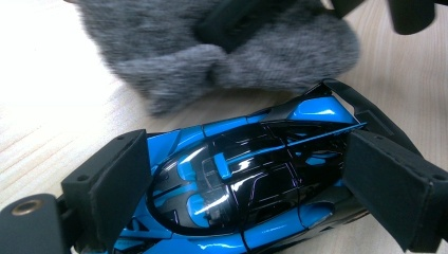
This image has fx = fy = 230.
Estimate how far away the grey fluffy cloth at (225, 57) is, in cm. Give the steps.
True size ≈ 14.3 cm
Endpoints: (104, 57), (356, 57)
Size in the image = 356 - 104 = 252 px
Distance = focal length × true size / size in the image = 230 × 14.3 / 252 = 13.1 cm
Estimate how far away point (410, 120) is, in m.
0.161
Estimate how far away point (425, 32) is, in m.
0.250
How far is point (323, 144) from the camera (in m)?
0.104
